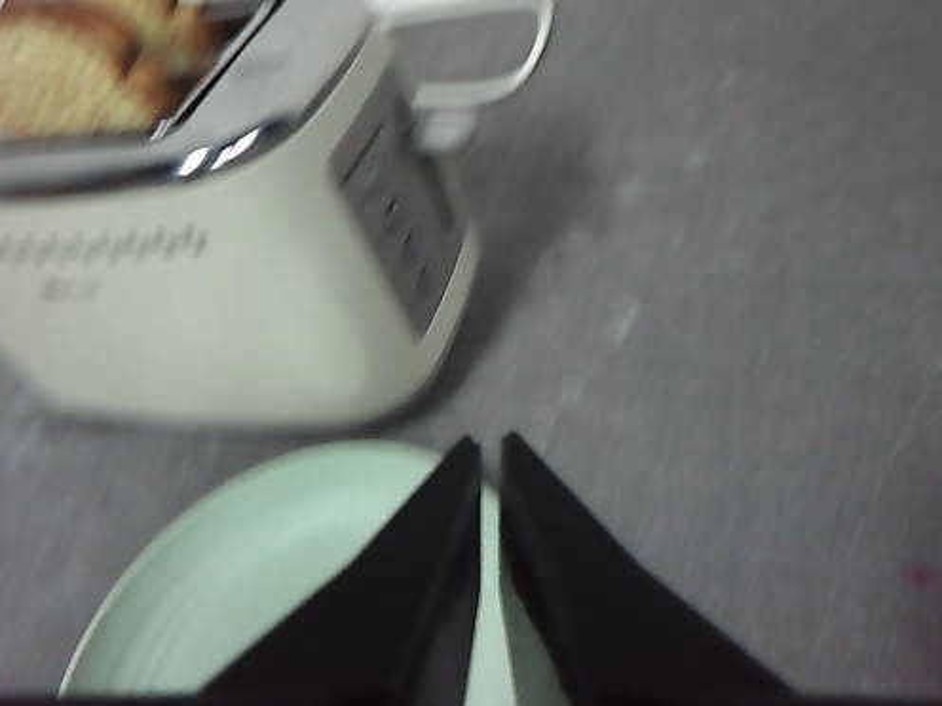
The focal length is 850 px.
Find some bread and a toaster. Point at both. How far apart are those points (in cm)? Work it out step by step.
Bread: pixel (38, 69), depth ≈ 34.5 cm
Toaster: pixel (253, 262), depth ≈ 33.1 cm
Difference in the image plane ≈ 11.8 cm
Depth difference = 34.5 − 33.1 = 1.4 cm
Distance = √(difference in the image plane² + depth difference²) = √(11.8² + 1.4²) = 11.9 cm
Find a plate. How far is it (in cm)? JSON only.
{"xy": [274, 532], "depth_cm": 38.1}
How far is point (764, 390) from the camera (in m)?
0.377
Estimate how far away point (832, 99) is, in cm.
50.7
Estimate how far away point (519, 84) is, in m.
0.617
